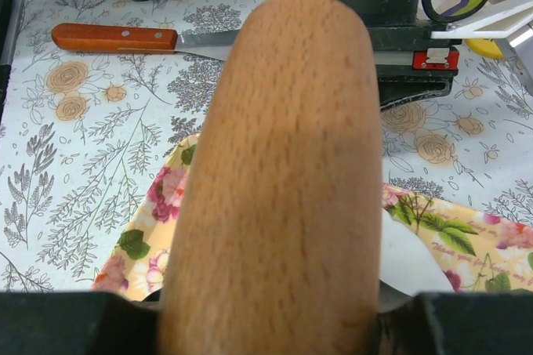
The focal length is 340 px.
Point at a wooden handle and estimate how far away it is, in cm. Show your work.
Position in the image: (76, 37)
Edge pixels: (51, 35), (176, 43)
Size in pixels = sqrt((176 - 51)^2 + (43 - 35)^2) = 125 px
Physical size ≈ 11.5 cm
Distance from the camera = focal length * physical size / size in pixels = 340 * 11.5 / 125 = 31.3 cm
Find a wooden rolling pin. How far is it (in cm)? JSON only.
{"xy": [270, 294], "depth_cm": 4.4}
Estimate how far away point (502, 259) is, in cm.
21.9
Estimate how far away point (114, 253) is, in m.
0.217
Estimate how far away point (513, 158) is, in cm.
25.6
